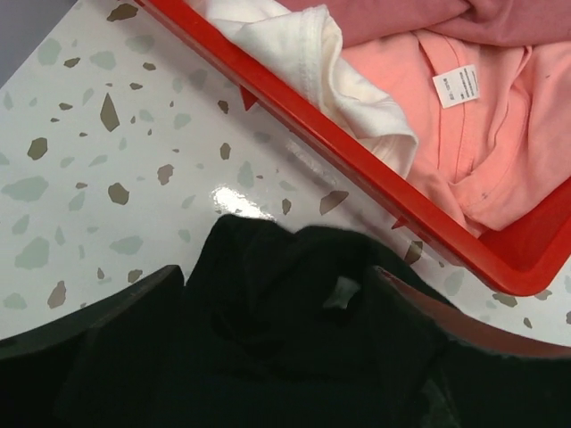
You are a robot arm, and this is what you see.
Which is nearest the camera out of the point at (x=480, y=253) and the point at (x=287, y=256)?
point at (x=480, y=253)
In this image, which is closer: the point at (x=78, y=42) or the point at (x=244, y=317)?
point at (x=244, y=317)
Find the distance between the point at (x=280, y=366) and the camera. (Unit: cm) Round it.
24
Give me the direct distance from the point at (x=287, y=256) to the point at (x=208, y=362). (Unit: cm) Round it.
9
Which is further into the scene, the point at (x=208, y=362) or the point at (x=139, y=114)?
point at (x=139, y=114)
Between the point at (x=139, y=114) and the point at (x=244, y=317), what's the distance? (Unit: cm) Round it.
18
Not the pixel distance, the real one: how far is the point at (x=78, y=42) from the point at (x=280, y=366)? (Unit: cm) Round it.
31
